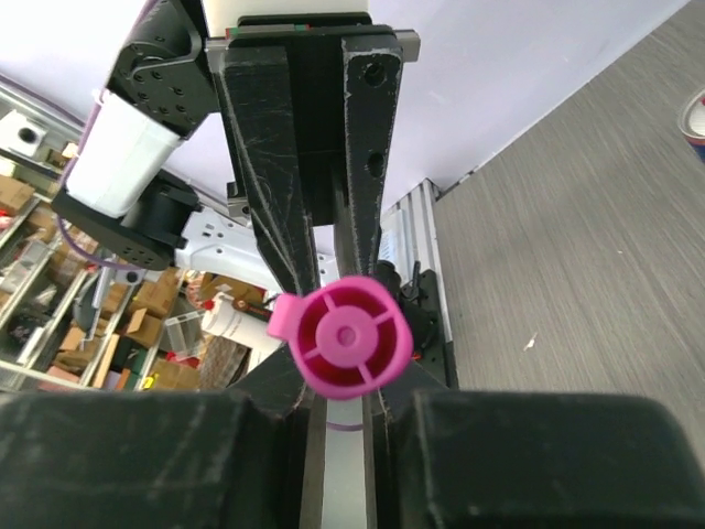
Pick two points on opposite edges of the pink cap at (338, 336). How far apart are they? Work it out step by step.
Real span ≈ 1.9 cm
Opposite edges: (294, 359), (398, 307)
Span in pixels = sqrt((398 - 294)^2 + (359 - 307)^2) = 116 px
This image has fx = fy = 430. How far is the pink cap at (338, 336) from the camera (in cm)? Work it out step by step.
Depth = focal length * real span / span in pixels = 430 * 1.9 / 116 = 7.0 cm
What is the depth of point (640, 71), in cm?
50.2
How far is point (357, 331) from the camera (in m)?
0.07
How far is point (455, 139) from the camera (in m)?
0.71
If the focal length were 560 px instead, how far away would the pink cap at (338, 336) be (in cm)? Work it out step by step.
Depth = focal length * real span / span in pixels = 560 * 1.9 / 116 = 9.2 cm
